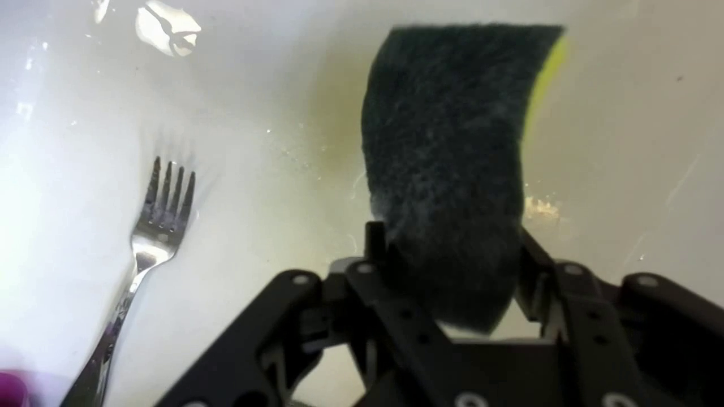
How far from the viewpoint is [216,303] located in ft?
0.868

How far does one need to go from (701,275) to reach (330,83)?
27.2 cm

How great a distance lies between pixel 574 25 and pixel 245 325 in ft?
0.789

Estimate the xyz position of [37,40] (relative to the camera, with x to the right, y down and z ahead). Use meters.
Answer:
(-0.169, -0.085, 0.214)

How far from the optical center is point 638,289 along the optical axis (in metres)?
0.114

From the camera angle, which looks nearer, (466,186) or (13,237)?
(466,186)

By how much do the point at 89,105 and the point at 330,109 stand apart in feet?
0.429

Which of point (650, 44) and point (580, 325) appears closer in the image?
point (580, 325)

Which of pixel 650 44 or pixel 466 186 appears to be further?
pixel 650 44

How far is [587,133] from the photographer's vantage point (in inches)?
9.94

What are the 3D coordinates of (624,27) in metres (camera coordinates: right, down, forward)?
(0.149, -0.102, 0.238)

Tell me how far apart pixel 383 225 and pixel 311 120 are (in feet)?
0.355

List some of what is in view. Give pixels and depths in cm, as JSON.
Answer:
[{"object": "sponge", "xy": [447, 124], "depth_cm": 13.6}, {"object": "metal fork", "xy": [161, 226], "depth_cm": 24.5}]

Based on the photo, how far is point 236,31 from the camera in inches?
8.73

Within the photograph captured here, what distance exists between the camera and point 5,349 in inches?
10.25

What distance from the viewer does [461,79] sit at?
0.135 m

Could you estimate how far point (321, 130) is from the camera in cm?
24.0

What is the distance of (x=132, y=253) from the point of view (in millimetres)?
251
